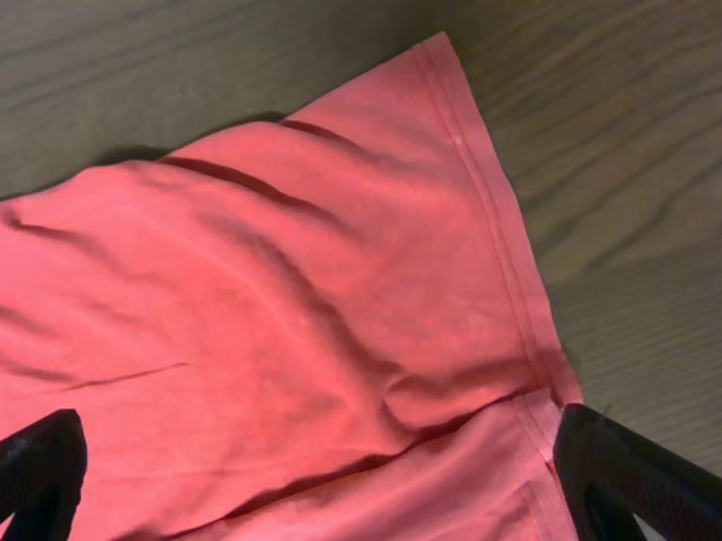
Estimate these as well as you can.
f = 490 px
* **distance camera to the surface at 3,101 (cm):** 28.5
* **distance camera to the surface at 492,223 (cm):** 26.4
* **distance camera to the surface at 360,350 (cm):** 27.1
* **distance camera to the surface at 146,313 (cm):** 28.1
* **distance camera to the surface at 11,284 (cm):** 28.7
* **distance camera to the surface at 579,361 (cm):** 26.3
